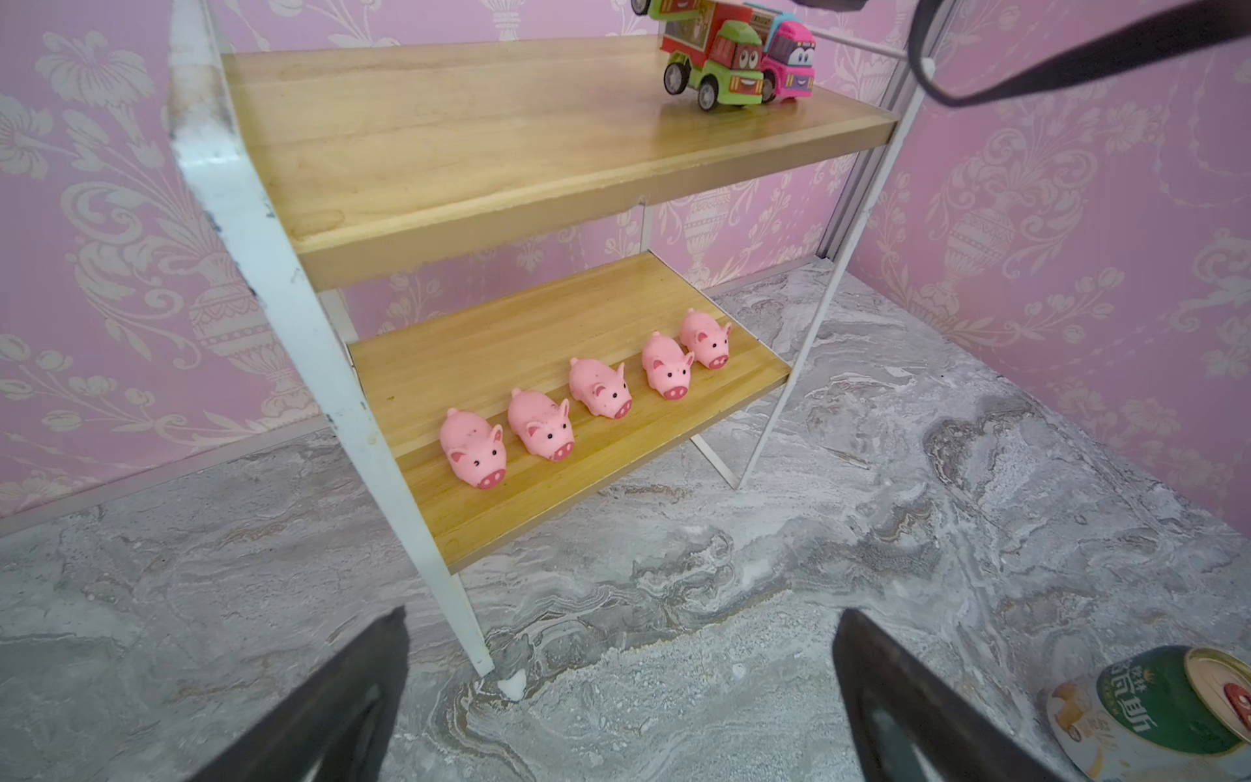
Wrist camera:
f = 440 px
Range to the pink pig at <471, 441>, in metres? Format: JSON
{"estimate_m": 0.254}
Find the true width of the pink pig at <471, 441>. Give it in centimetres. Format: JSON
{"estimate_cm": 4.1}
